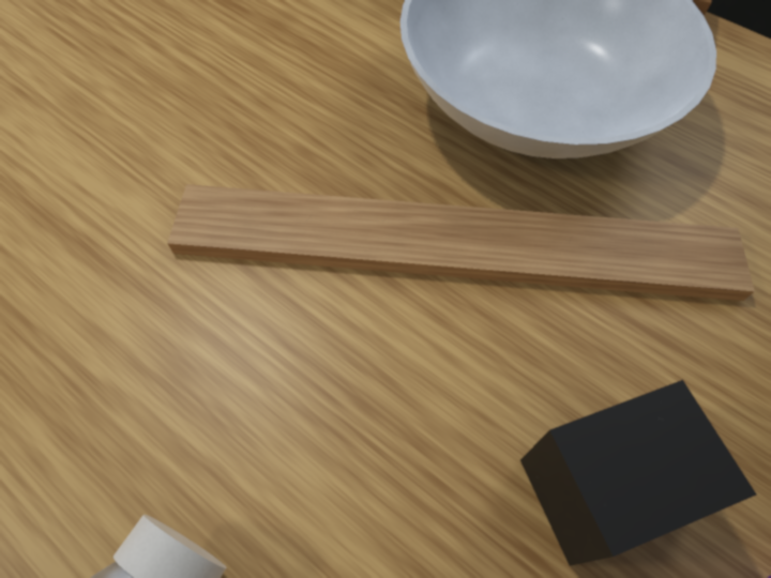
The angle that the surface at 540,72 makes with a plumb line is 90 degrees.
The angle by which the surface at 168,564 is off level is 17 degrees.
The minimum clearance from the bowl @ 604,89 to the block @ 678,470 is 10.1 centimeters.
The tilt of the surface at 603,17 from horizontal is 49 degrees.
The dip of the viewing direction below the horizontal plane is 61 degrees.
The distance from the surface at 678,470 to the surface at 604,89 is 20.8 centimeters.
